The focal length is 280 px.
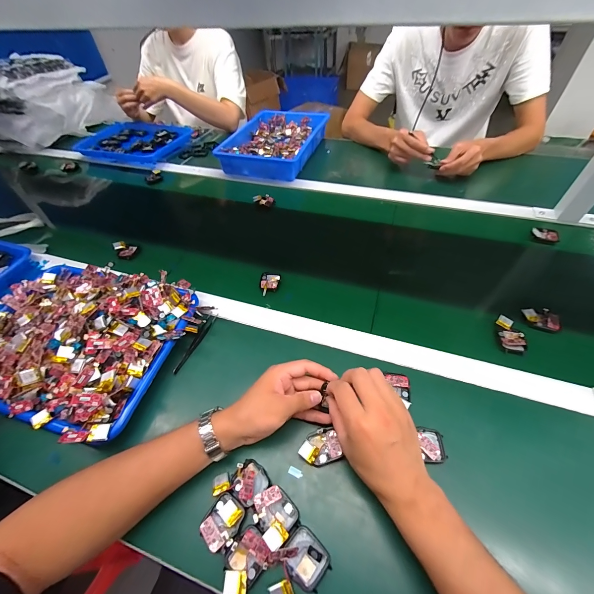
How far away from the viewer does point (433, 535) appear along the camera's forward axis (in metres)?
0.246

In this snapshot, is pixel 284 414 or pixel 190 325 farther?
pixel 190 325

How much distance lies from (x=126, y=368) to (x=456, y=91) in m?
1.060

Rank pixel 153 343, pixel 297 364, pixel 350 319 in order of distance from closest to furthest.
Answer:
pixel 297 364, pixel 153 343, pixel 350 319

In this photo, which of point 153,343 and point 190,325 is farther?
point 190,325

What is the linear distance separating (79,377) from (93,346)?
0.133 ft

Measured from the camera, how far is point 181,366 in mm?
428

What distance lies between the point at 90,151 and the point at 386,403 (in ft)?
3.698

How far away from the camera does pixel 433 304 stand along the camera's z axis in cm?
51.2

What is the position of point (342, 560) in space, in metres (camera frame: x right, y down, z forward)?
(0.047, 0.272, 0.289)

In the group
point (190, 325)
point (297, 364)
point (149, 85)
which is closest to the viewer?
point (297, 364)

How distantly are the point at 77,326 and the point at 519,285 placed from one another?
93.1 cm

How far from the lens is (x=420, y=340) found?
510mm

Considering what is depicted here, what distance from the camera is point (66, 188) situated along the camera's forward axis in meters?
1.065

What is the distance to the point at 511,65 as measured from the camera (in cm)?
71.7

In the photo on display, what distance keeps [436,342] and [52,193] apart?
1.381 meters

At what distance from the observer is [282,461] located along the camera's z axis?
345 millimetres

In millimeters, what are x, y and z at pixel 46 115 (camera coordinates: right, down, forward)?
(-808, -587, 903)

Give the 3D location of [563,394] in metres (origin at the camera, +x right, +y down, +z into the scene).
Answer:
(0.361, 0.133, 0.379)

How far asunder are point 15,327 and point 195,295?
0.262 metres

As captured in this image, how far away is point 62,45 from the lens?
1.032 meters

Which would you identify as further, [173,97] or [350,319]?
[173,97]

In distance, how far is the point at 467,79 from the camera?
77.7cm
